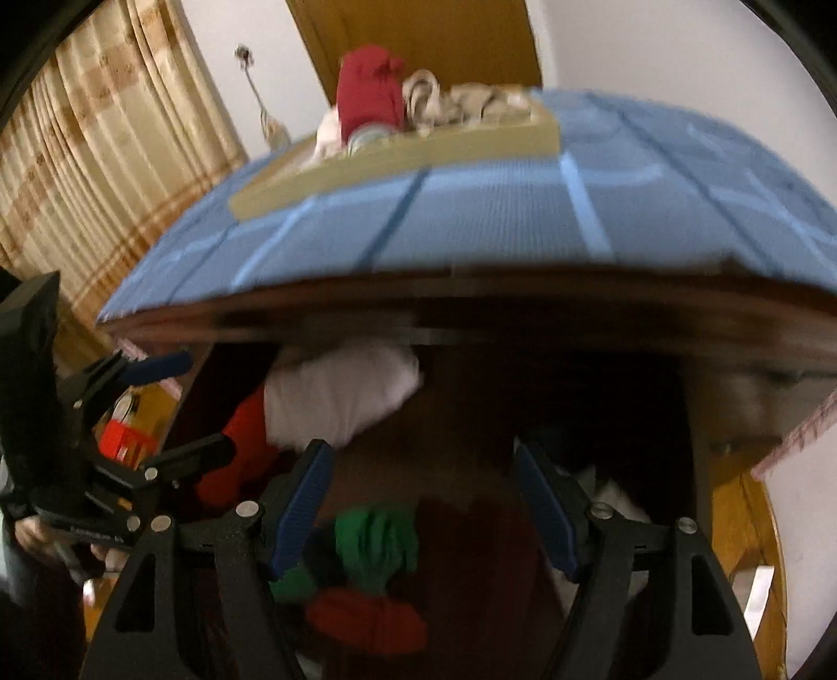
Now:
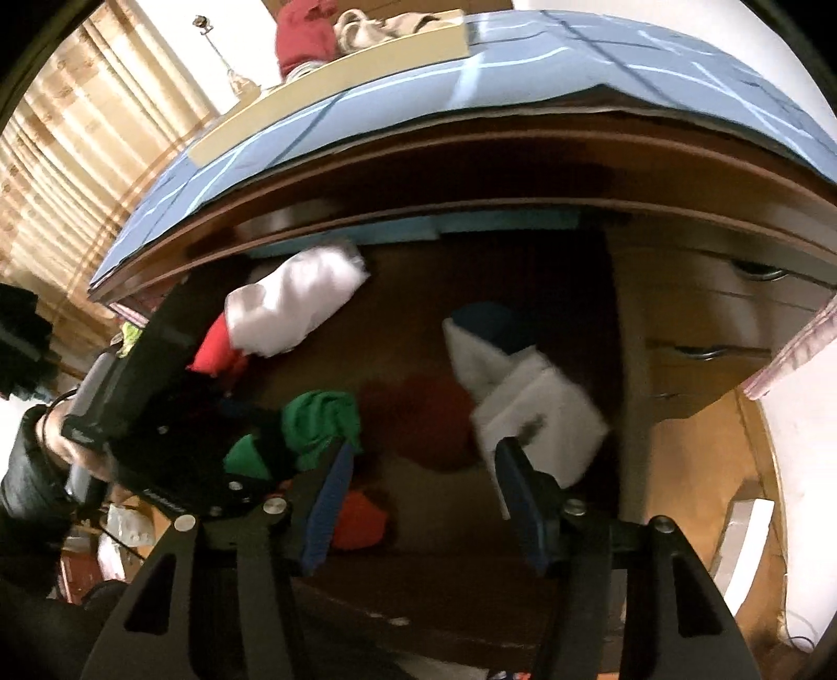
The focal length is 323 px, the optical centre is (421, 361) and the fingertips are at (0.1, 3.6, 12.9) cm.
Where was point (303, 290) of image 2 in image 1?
[351, 388]
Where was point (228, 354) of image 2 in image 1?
[260, 443]
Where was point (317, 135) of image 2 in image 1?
[409, 238]
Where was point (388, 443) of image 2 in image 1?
[440, 563]
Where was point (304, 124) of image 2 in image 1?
[382, 213]
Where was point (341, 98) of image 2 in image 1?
[422, 187]
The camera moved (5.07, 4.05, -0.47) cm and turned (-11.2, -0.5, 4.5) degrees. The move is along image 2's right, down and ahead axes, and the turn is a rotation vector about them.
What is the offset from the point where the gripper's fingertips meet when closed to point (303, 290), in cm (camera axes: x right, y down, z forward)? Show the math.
Same point in image 1: (351, 388)
Lens distortion: too large to triangulate
Estimated depth: about 28.1 cm
Right of the camera: about -11.0 cm
Down from the camera: about -6.6 cm
From the fingertips = (right, down, depth) - fingertips = (-11.0, -6.6, 28.1) - (0.1, 3.6, 12.9) = (-11.1, -10.2, 15.2) cm
Would closing now pinch that exact spot? no
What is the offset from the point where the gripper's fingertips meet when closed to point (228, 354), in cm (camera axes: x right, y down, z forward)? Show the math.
Same point in image 1: (260, 443)
Lens distortion: too large to triangulate
Estimated depth: about 28.0 cm
Right of the camera: about -19.3 cm
Down from the camera: about -0.7 cm
From the fingertips = (right, down, depth) - fingertips = (-19.3, -0.7, 28.0) - (0.1, 3.6, 12.9) = (-19.4, -4.3, 15.1) cm
Would closing now pinch that exact spot? no
